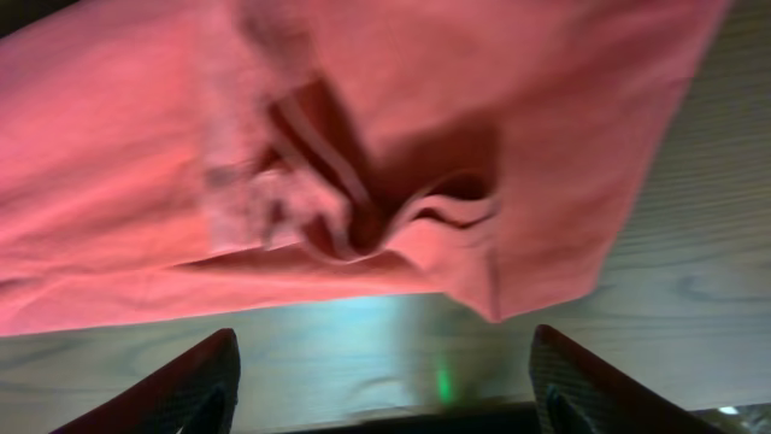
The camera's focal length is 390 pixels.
**I'm aiming for the red fabric located at (274,152): left or right from here?
1: left 2: right**
1: left

**What forward advance puts the fingertips level with the red fabric located at (274,152)?
1: 0.078m 2: 0.153m**
1: 0.078m

**For the gripper to line up with the red fabric located at (274,152), what vertical move in the gripper's own frame is needed?
1: 0.030m down 2: 0.030m up**
2: 0.030m up

